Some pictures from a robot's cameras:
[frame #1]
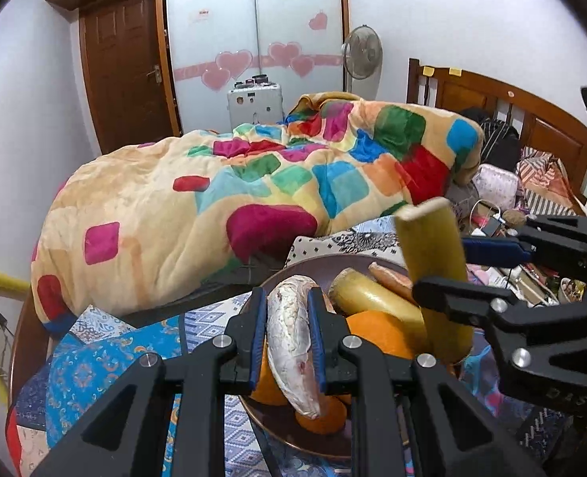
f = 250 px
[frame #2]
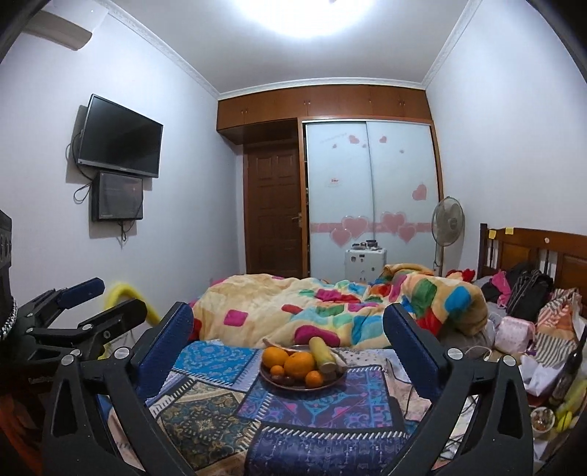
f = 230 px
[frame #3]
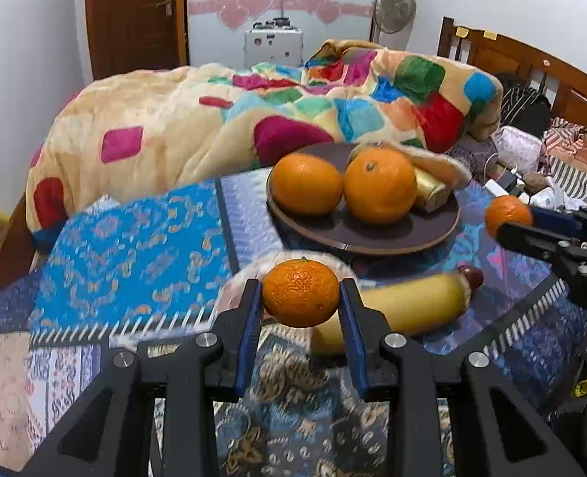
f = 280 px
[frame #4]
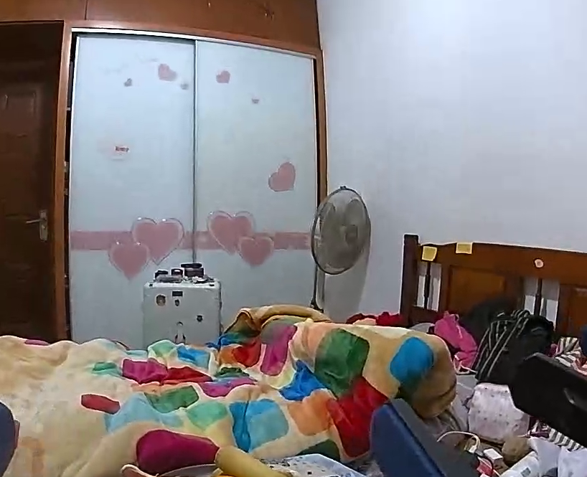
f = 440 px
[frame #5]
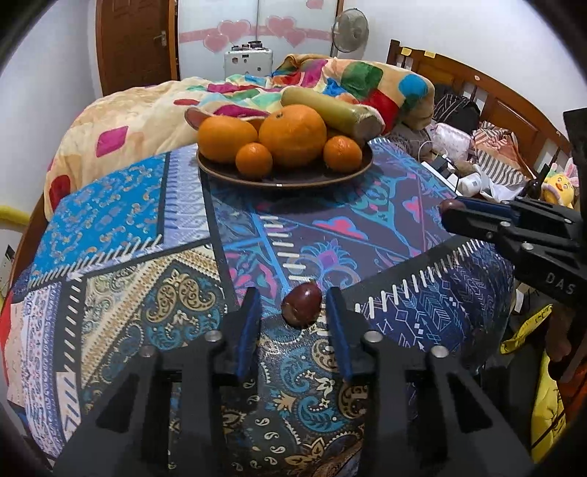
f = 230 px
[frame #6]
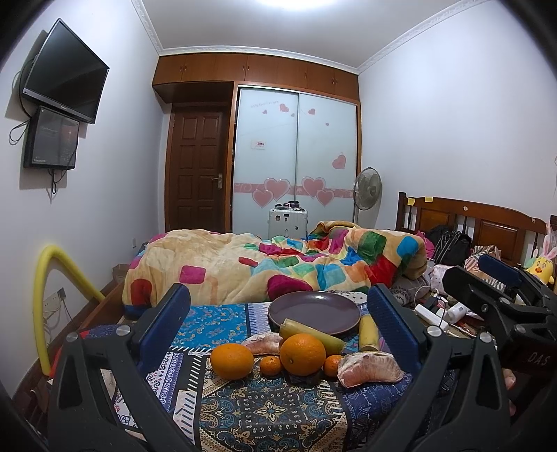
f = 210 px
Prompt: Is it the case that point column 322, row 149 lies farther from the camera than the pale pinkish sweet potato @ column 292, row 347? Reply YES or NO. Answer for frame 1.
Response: YES

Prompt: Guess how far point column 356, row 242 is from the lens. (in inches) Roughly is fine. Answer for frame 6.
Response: About 39 inches

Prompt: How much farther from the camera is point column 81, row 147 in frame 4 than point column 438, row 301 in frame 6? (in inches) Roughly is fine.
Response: 55 inches

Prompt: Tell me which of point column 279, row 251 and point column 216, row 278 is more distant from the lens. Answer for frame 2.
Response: Point column 279, row 251

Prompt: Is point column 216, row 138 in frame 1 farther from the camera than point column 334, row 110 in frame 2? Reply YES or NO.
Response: NO

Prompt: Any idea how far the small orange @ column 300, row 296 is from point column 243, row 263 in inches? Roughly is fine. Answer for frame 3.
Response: About 5 inches

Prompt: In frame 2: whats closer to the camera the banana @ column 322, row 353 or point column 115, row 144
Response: The banana @ column 322, row 353

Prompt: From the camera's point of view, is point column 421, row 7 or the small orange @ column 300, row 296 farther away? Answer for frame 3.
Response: Point column 421, row 7

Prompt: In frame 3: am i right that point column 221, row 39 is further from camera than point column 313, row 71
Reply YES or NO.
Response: YES

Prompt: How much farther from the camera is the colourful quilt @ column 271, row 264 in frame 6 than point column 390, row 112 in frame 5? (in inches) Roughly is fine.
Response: 9 inches

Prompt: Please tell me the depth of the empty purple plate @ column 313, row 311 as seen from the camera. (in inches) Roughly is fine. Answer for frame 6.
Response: About 18 inches

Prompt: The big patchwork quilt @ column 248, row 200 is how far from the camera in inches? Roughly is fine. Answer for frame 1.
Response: About 15 inches

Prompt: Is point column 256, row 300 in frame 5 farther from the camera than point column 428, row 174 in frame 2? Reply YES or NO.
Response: NO

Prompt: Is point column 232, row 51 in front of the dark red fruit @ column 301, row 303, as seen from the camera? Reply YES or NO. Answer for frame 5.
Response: NO

